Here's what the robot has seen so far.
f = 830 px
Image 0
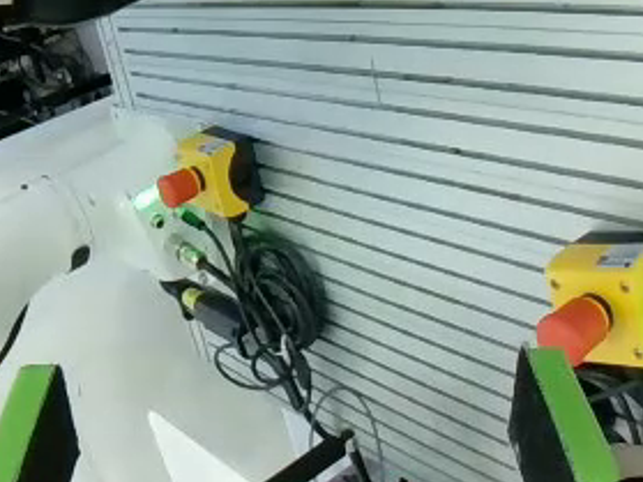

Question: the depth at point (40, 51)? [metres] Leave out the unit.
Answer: 3.432

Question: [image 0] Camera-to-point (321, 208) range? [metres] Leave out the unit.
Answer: 0.859

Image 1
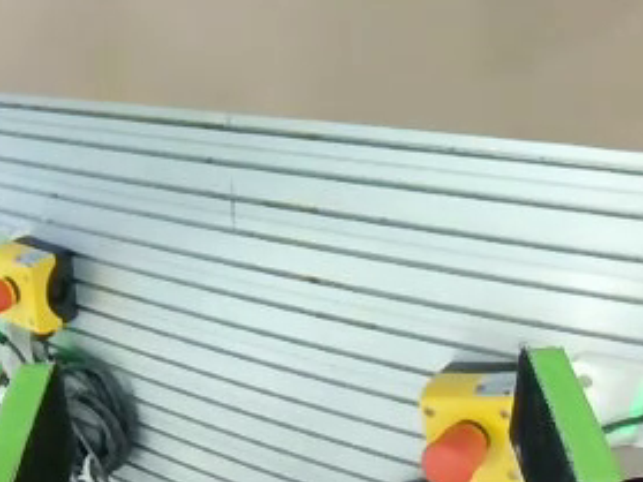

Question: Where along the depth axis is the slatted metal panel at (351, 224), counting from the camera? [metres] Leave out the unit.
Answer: 0.648

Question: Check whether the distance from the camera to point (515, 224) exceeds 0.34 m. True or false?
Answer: true

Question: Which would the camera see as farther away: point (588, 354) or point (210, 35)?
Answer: point (588, 354)

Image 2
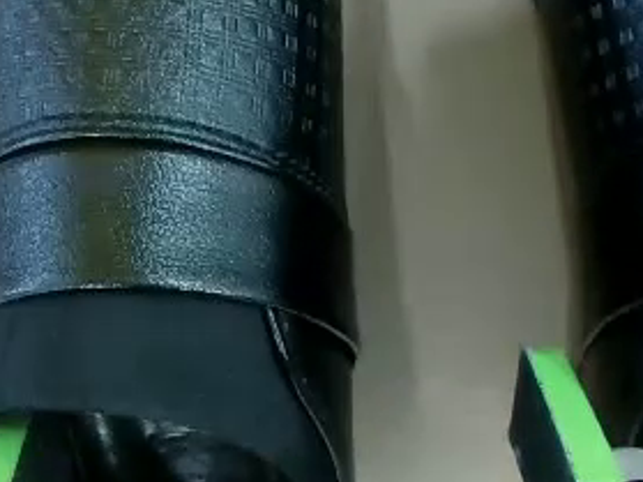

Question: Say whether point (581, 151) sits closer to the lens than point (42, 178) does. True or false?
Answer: false

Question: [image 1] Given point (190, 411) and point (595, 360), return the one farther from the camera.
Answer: point (190, 411)

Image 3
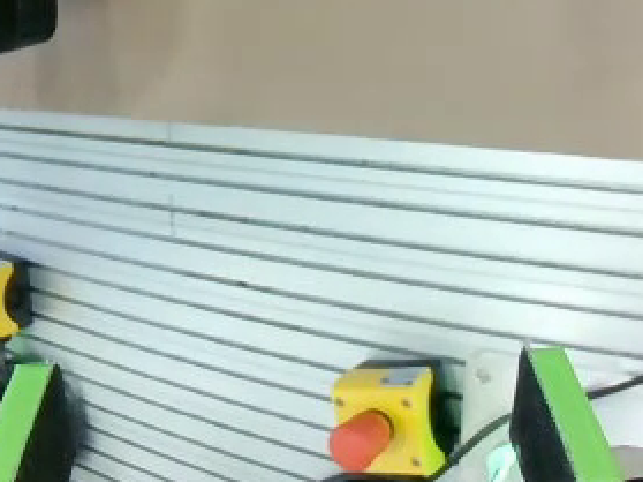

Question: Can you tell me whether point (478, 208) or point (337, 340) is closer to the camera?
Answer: point (478, 208)

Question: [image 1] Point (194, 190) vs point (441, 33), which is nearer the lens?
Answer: point (441, 33)

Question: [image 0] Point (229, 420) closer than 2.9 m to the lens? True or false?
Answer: true

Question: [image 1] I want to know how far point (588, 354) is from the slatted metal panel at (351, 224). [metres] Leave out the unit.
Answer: 0.205

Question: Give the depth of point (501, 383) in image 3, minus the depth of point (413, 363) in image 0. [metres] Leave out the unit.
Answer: -0.232

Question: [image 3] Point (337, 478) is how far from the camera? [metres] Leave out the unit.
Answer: 0.722

